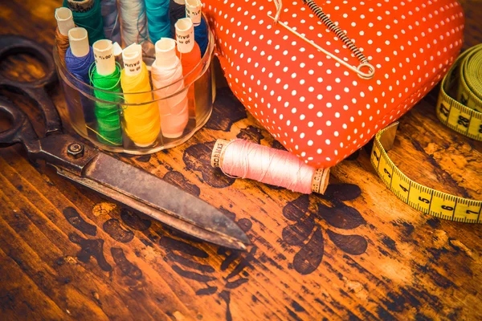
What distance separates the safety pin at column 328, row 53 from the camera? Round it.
14 inches
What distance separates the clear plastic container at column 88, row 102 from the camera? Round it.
15 inches
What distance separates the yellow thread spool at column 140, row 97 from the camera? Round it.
14 inches
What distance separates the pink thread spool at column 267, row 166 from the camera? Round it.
14 inches
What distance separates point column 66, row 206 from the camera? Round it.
14 inches
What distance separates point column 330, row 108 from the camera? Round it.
14 inches
